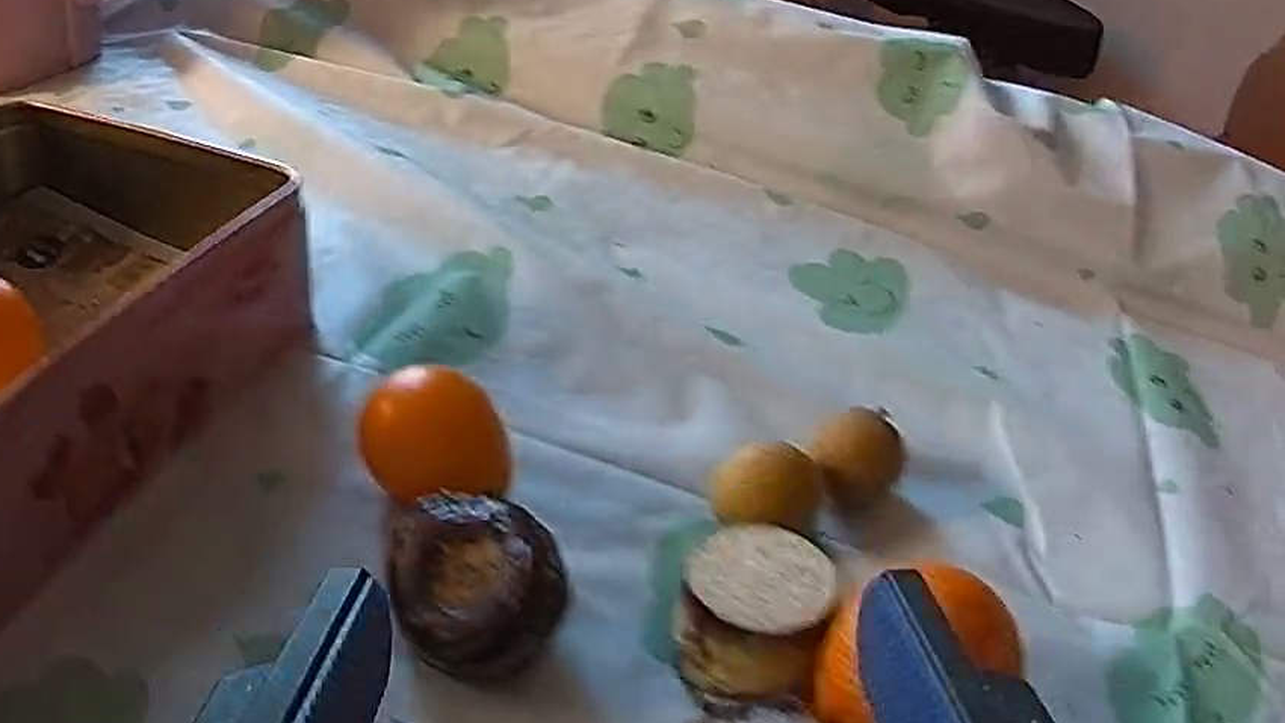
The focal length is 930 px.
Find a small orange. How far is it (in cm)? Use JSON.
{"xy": [427, 430], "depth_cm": 20.6}
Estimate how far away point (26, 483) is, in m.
0.170
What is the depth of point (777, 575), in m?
0.180
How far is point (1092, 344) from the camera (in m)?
0.322
